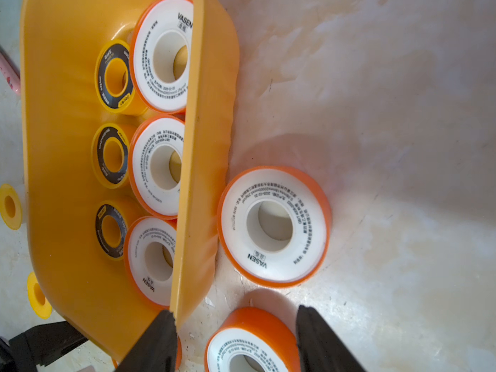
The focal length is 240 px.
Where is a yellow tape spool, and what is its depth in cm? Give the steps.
Location: (115, 91)
Edge pixels: (104, 44), (125, 114)
Apparent span = sqrt((125 - 104)^2 + (114 - 44)^2) = 73 px
Real span ≈ 6.0 cm
Depth = focal length * real span / apparent span = 240 * 6.0 / 73 = 19.7 cm
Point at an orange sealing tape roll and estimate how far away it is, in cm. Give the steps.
Location: (158, 137)
Edge pixels: (152, 213), (159, 115)
Apparent span = sqrt((159 - 152)^2 + (213 - 115)^2) = 98 px
Real span ≈ 7.2 cm
Depth = focal length * real span / apparent span = 240 * 7.2 / 98 = 17.6 cm
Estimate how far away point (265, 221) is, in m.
0.175
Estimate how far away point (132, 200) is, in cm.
23.5
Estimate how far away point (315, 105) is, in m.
0.151
